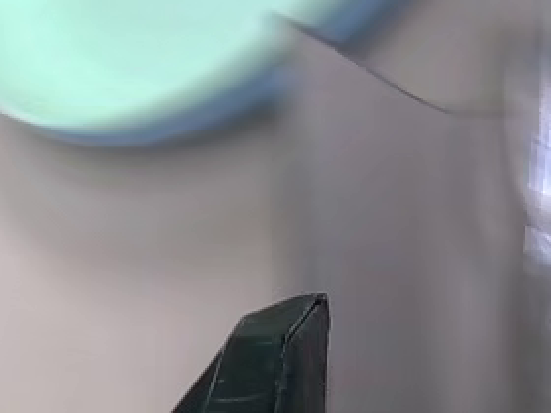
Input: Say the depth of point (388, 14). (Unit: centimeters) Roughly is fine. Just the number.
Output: 19
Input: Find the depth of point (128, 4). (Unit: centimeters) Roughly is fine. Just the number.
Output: 24
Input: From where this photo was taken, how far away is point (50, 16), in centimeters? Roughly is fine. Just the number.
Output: 25
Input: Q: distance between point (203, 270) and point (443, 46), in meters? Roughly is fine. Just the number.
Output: 0.08
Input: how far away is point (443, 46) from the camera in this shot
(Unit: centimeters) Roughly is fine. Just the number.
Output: 18
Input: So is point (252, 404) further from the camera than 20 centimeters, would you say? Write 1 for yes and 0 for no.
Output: 0
